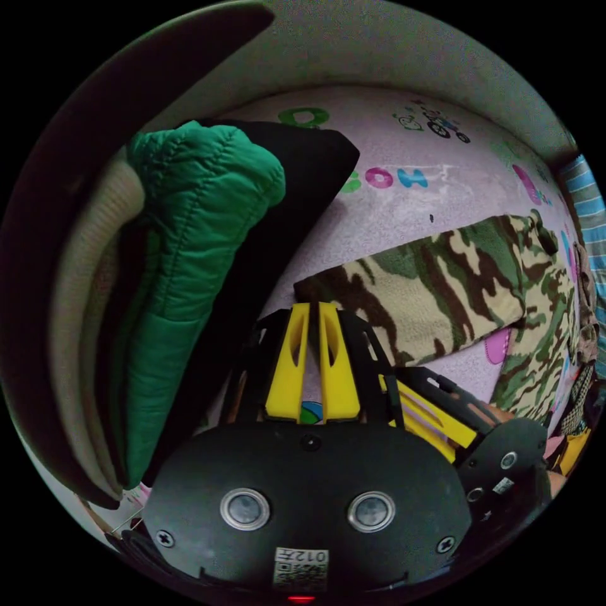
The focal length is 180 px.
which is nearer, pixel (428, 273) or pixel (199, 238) Pixel (199, 238).
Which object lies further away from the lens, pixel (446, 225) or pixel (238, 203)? Pixel (446, 225).
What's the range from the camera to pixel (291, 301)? 19.5 centimeters.
